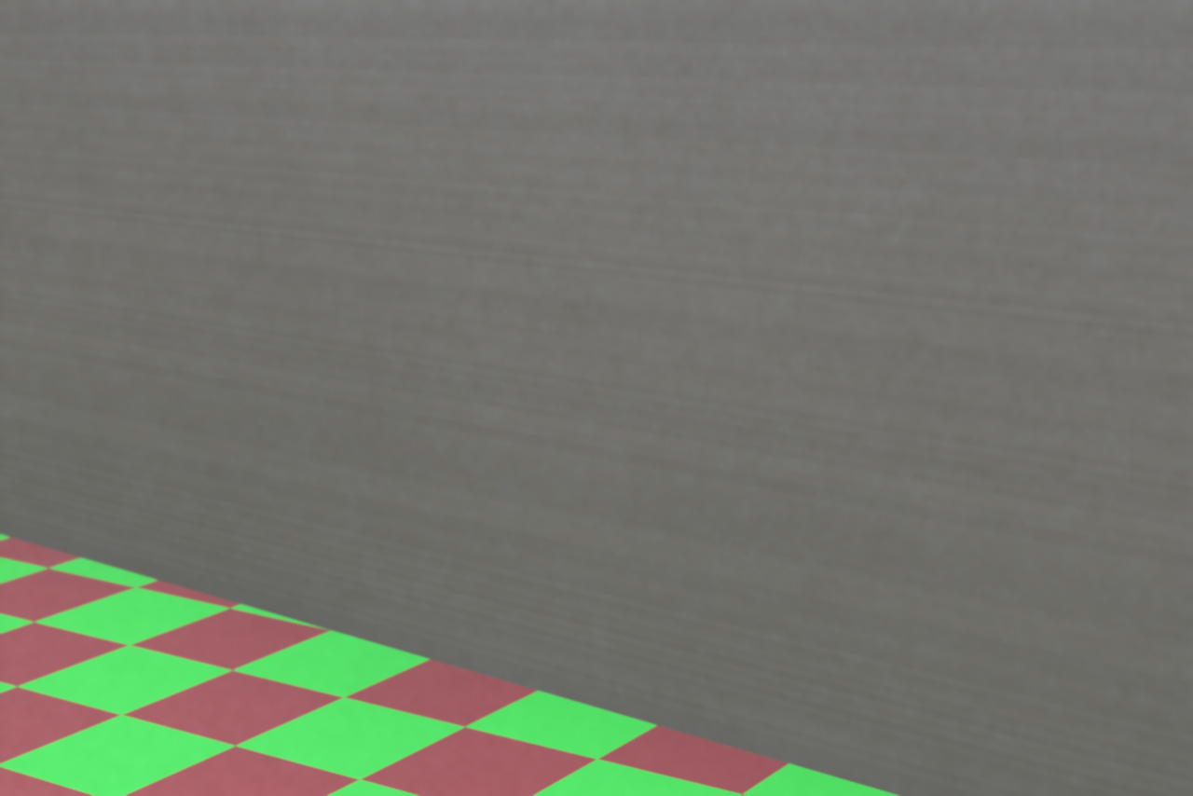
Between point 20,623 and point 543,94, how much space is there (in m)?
0.10

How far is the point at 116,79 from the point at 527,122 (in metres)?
0.07

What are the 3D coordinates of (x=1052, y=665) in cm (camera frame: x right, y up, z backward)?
(4.0, -2.4, -18.1)

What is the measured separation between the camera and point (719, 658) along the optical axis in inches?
8.14

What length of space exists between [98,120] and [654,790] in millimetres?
118

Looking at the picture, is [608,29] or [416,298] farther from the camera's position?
[416,298]

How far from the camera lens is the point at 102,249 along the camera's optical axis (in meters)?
0.26

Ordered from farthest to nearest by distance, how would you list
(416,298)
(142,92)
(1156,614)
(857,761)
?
(142,92) → (416,298) → (857,761) → (1156,614)

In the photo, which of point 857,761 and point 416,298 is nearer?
point 857,761

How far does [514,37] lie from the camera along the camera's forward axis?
211mm

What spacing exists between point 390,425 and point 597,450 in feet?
0.10

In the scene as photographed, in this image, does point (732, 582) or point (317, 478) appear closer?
point (732, 582)

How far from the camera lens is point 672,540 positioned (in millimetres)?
208

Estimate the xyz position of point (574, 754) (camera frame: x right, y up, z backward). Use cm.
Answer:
(-0.2, -3.6, -20.6)

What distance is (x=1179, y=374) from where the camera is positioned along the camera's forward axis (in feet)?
0.55

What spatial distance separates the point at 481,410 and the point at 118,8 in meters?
0.07

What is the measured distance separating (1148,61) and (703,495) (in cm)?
6.3

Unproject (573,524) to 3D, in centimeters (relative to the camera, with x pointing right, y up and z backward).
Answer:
(-0.2, -1.3, -21.7)

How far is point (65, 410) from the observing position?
27.6 centimetres

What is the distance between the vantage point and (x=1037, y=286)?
176 mm

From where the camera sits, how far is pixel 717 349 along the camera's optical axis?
20.0 centimetres

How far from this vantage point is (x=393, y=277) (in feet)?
0.75

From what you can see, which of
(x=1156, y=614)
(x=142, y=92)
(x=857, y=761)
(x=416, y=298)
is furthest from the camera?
(x=142, y=92)
